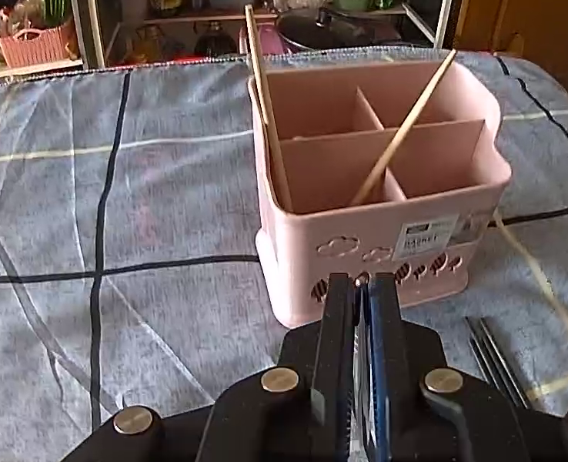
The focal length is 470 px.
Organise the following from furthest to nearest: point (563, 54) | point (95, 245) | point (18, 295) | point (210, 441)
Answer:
point (563, 54) → point (95, 245) → point (18, 295) → point (210, 441)

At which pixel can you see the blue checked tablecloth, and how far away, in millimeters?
(63, 242), 363 millimeters

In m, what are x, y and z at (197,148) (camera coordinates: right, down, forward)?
(-0.084, -0.077, 0.447)

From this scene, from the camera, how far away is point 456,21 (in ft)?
4.51

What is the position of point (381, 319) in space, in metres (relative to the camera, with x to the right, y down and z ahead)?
(0.021, 0.019, 0.100)

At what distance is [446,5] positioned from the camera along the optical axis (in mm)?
1208

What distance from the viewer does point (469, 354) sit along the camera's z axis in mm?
301

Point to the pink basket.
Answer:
(379,195)

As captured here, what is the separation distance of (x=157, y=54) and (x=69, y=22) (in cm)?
43.2

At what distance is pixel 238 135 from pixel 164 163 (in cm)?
8.0

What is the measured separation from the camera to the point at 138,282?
339mm

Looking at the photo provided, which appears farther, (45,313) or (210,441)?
(45,313)

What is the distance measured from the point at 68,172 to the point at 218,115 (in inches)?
6.49

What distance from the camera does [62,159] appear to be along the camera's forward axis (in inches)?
17.10

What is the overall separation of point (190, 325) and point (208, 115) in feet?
0.79

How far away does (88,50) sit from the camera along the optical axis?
1156 mm

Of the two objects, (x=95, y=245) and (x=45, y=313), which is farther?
(x=95, y=245)

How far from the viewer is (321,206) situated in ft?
0.96

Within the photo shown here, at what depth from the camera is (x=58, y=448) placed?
0.25 metres
